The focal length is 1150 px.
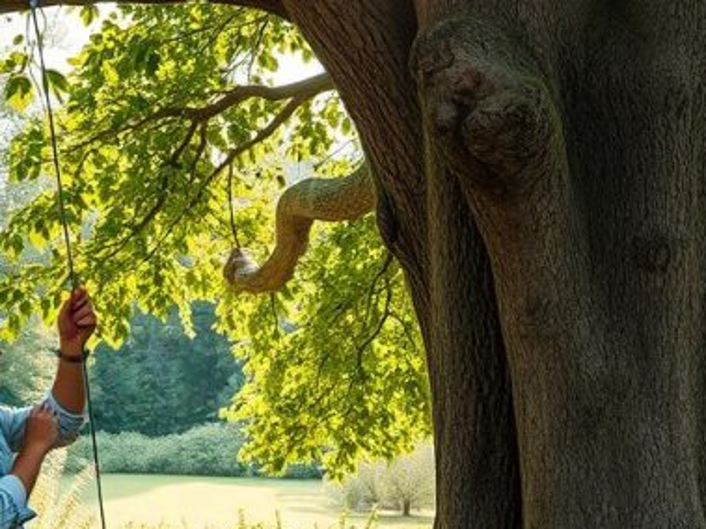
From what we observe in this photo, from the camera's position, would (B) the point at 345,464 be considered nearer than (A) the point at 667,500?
No

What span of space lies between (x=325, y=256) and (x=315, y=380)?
1.14 meters

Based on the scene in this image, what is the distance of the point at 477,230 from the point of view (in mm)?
4134

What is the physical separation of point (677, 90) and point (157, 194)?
212 inches

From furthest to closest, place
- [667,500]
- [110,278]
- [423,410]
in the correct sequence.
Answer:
1. [423,410]
2. [110,278]
3. [667,500]

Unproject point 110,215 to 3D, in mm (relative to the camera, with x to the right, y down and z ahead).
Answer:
(-1796, -365, 8482)

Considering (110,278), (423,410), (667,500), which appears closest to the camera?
(667,500)

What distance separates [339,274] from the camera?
32.8ft

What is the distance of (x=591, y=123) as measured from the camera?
386 centimetres

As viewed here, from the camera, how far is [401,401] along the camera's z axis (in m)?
10.3

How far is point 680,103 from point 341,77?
4.05ft

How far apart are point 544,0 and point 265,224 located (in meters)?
7.06

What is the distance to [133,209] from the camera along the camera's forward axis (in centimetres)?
858

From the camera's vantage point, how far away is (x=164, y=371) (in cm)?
4337

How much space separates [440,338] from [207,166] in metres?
4.80

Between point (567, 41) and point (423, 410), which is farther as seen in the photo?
point (423, 410)

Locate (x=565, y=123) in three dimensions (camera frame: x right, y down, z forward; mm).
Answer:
(702, -465, 3830)

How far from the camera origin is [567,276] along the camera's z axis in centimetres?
363

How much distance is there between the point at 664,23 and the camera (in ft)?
12.6

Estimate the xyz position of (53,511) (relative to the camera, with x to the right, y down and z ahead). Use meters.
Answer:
(-1.61, 1.33, 6.13)

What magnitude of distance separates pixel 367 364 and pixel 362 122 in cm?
580

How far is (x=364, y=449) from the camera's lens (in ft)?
33.7
